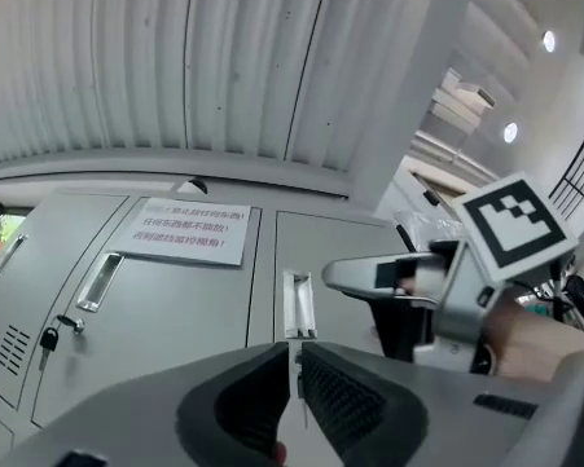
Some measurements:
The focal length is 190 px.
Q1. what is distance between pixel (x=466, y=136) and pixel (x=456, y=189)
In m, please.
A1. about 1.143 m

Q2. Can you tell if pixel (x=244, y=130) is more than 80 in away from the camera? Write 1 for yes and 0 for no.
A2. 0

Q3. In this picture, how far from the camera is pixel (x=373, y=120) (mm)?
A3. about 1118 mm

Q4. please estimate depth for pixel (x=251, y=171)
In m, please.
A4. about 1.273 m

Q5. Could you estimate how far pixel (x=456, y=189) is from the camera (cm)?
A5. about 346.2 cm

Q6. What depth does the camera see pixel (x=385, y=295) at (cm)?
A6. about 12.3 cm

